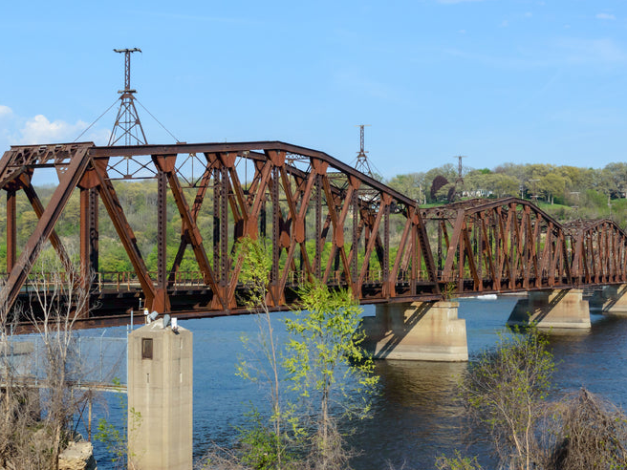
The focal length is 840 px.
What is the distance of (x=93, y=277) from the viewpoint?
3597 cm

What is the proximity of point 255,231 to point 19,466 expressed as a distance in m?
19.3

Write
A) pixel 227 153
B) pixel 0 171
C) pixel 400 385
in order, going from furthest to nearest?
1. pixel 400 385
2. pixel 227 153
3. pixel 0 171

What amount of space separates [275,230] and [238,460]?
668 inches

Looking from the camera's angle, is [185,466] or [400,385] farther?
[400,385]

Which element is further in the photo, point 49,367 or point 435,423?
point 435,423

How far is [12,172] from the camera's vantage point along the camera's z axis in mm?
35152

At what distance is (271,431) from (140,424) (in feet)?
31.8

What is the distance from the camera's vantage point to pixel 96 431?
36.7 meters

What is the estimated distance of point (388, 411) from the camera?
50129 millimetres

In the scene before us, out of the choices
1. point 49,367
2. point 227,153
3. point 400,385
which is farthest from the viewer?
point 400,385

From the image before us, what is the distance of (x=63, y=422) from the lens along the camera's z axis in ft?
92.4

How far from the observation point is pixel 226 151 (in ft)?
137

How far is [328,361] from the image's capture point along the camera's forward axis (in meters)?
29.2

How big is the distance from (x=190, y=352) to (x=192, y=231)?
7.69m

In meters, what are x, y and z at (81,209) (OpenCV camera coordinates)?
(-10.00, -1.09, 36.33)

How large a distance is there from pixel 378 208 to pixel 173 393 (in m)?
40.3

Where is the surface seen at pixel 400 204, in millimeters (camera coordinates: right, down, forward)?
(7629, -2622, 73257)

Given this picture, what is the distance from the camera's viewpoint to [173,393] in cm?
3062

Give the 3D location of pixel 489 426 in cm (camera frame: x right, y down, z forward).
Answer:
(836, 909, 3985)

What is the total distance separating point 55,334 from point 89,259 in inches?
246

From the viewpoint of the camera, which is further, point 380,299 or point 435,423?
point 380,299

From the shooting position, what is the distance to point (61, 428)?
2813 centimetres
